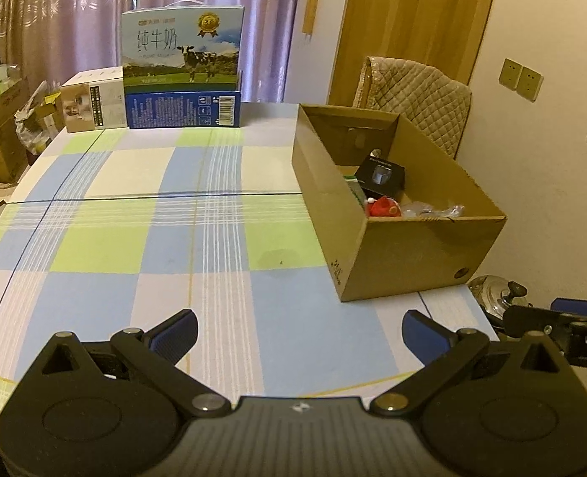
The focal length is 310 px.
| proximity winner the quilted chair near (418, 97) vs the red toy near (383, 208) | red toy |
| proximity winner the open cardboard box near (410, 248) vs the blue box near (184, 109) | open cardboard box |
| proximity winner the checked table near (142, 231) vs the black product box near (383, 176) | checked table |
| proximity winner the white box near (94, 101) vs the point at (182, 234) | point at (182, 234) |
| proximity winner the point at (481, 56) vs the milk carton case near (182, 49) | milk carton case near (182, 49) |
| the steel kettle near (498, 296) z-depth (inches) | 24.4 |
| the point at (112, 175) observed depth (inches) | 20.6 |
